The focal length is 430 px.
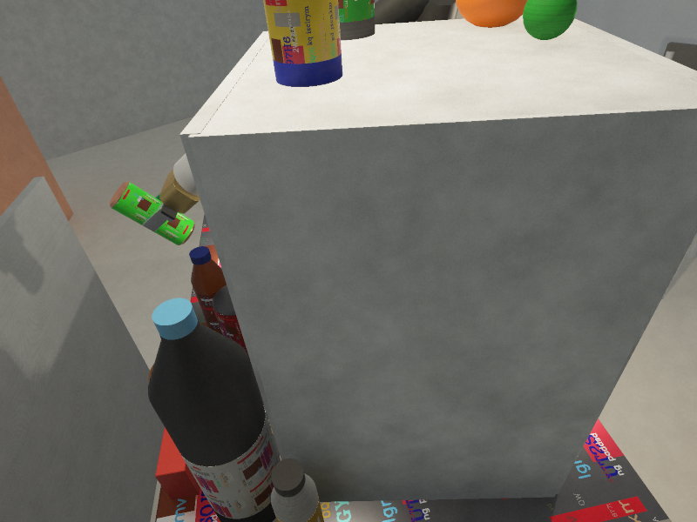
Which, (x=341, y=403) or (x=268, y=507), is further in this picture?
(x=268, y=507)

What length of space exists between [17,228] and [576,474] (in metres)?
1.03

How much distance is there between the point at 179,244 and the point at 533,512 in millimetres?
673

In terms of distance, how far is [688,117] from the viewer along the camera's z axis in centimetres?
22.6

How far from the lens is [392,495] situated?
0.50 meters

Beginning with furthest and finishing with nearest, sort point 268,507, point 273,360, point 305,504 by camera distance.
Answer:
1. point 268,507
2. point 305,504
3. point 273,360

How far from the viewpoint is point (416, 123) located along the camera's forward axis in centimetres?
23.1

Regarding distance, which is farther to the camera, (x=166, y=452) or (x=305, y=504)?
(x=166, y=452)

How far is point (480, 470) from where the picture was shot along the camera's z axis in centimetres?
46.2

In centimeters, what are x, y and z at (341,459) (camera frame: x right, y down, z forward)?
(-0.8, 20.8, 45.0)

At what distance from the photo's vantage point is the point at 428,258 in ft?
0.94

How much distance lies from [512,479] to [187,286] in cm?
180.7

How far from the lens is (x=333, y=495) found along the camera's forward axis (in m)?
0.50

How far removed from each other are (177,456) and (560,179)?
1.623 ft

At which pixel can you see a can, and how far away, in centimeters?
(145, 208), 72.8 centimeters

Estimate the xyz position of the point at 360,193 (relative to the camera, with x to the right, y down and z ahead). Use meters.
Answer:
(0.007, -0.040, 0.255)

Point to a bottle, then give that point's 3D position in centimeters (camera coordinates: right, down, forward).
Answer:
(213, 413), at (-11.0, 12.5, 35.2)

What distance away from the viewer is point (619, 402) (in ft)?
4.65

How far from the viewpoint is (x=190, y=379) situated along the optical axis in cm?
34.2
